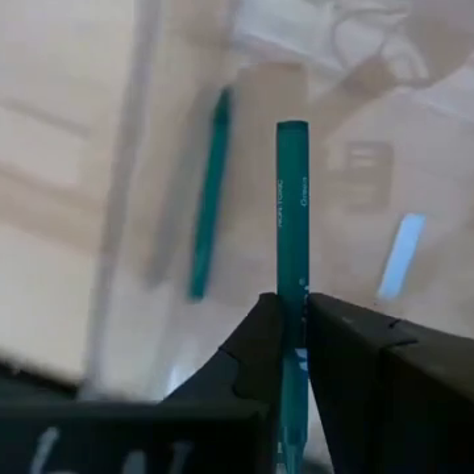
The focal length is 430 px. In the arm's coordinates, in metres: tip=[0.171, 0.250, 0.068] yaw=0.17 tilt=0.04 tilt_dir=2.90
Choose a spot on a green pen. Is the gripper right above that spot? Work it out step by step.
Green pen: pixel (290, 237)
Spot straight below the gripper: (287, 213)
Offset right in the image ~ -0.003 m
Offset up in the image ~ 0.020 m, ignoring height (the point only appears below the landing spot because of the viewpoint)
Image right, in the arm's axes = (cos(yaw), sin(yaw)) = (cos(0.17), sin(0.17)) = (0.986, 0.169)
Image up, in the arm's axes = (-sin(yaw), cos(yaw)) = (-0.169, 0.986)
Move = offset right * image right + offset up * image up = -0.003 * (0.986, 0.169) + 0.020 * (-0.169, 0.986) = (-0.006, 0.019) m
Goal = tip + move = (0.171, 0.250) + (-0.006, 0.019) = (0.165, 0.269) m
Length of the move = sqrt((-0.006)**2 + 0.019**2) = 0.01992 m
Lined up (within 0.02 m)? 0.01992 < 0.02, so yes
